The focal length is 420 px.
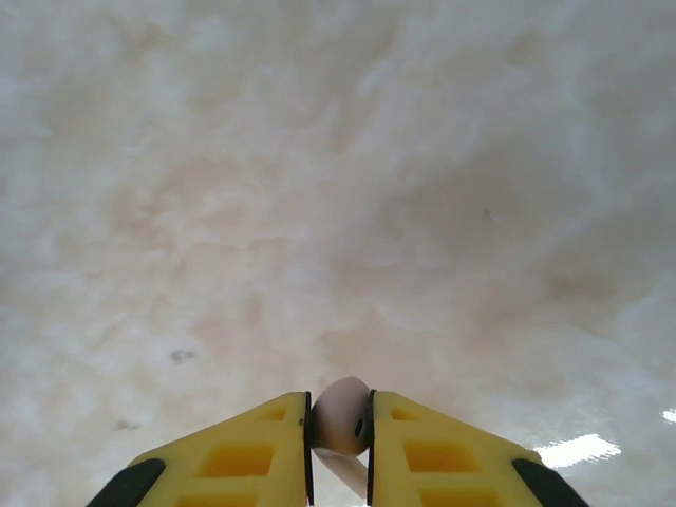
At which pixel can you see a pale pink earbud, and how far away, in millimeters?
[340,417], 87 millimeters

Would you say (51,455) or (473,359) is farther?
(51,455)

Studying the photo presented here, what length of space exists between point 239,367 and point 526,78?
0.16m

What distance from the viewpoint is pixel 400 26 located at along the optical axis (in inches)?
6.13

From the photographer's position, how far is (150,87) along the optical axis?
0.20 meters

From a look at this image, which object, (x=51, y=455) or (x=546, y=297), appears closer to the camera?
(x=546, y=297)

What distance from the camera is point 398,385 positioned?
16.1cm

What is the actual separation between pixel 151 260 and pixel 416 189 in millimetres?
132

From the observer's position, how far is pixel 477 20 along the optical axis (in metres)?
0.15

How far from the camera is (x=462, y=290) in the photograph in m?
0.15

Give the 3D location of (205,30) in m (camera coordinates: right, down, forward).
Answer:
(-0.060, -0.103, 0.186)

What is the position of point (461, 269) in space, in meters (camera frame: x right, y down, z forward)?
(0.045, 0.004, 0.151)

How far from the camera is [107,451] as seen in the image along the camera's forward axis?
0.712 ft

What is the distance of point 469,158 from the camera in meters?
0.15

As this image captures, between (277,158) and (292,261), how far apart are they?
0.144 ft

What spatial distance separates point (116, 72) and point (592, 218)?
8.72 inches

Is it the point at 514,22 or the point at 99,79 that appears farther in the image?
the point at 99,79

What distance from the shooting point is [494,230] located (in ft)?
0.48
